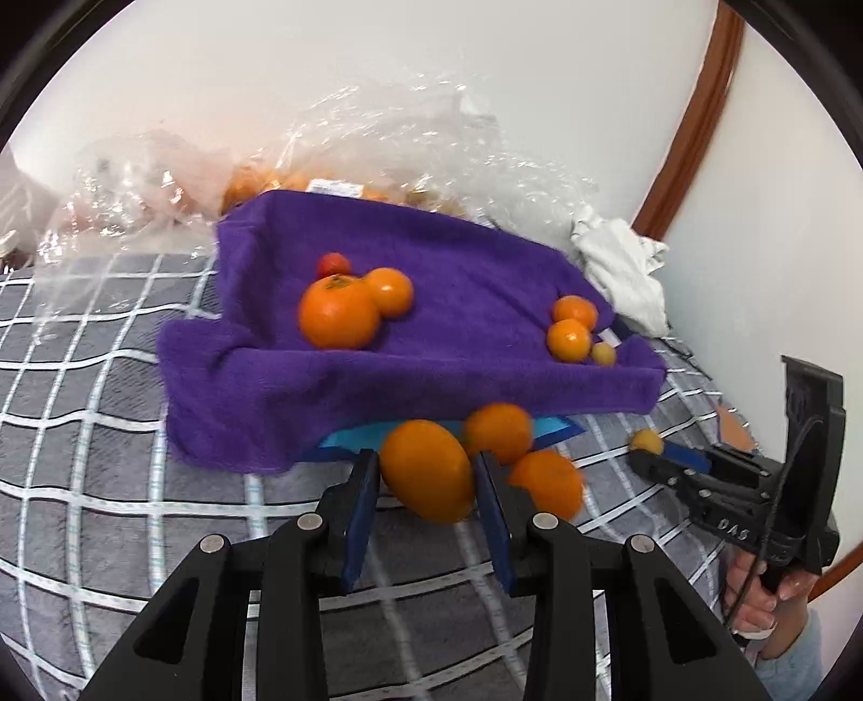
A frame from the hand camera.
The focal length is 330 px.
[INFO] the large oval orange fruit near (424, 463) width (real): 0.029 m
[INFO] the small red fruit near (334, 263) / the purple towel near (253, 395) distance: 0.123 m
